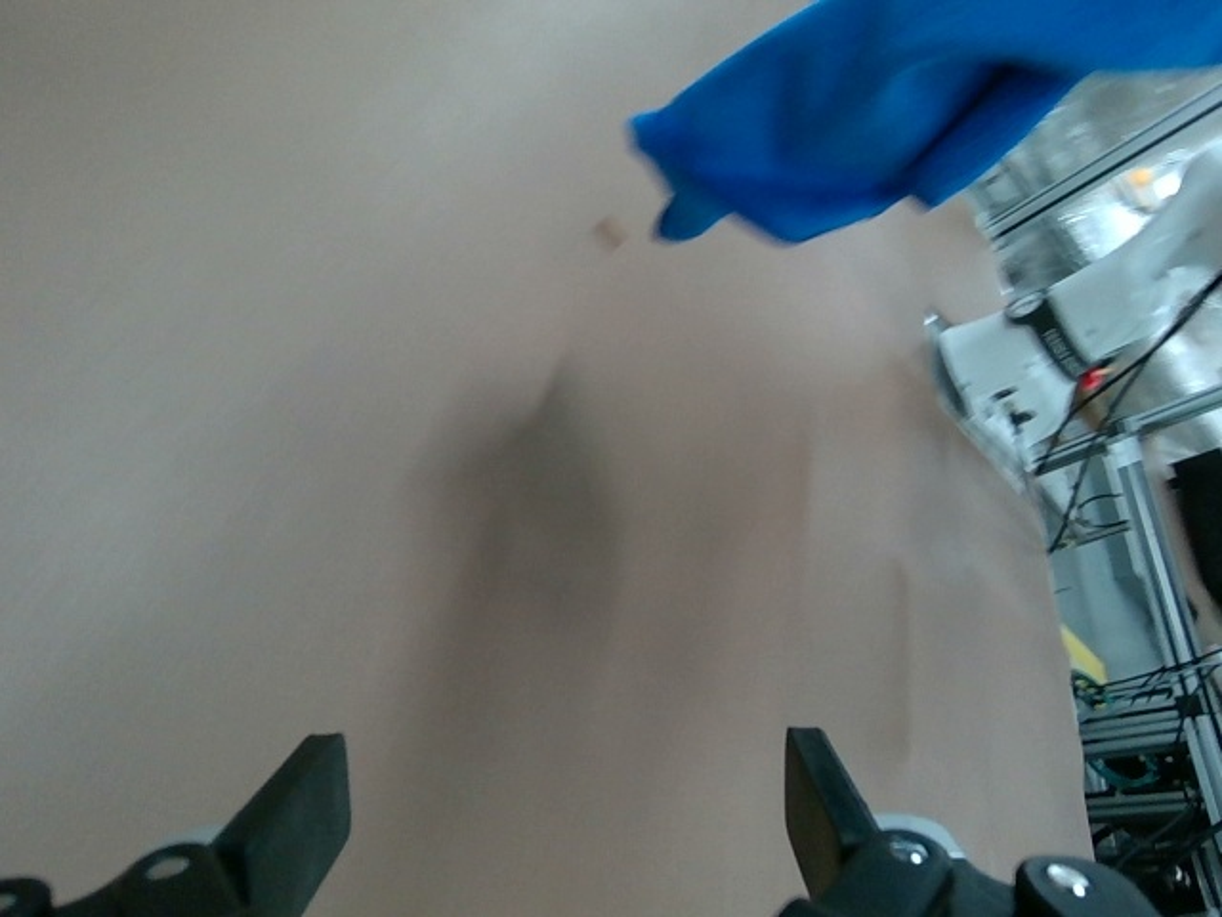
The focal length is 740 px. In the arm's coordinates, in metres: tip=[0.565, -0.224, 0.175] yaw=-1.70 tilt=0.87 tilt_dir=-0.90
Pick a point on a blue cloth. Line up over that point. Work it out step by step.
Blue cloth: at (867, 104)
Where the gripper would land: (294, 800)
Offset right in the image ~ 0.097 m
Offset up in the image ~ 0.239 m
Image right, in the arm's axes = (cos(yaw), sin(yaw)) = (cos(-1.70), sin(-1.70)) = (-0.129, -0.992)
Image up, in the arm's axes = (-sin(yaw), cos(yaw)) = (0.992, -0.129)
Move = offset right * image right + offset up * image up = 0.097 * (-0.129, -0.992) + 0.239 * (0.992, -0.129) = (0.225, -0.127) m
Goal = tip + move = (0.565, -0.224) + (0.225, -0.127) = (0.790, -0.351) m
Distance to move = sqrt(0.225**2 + (-0.127)**2) = 0.258 m
Lined up before moving (within 0.02 m)? 0.258 >= 0.02, so no
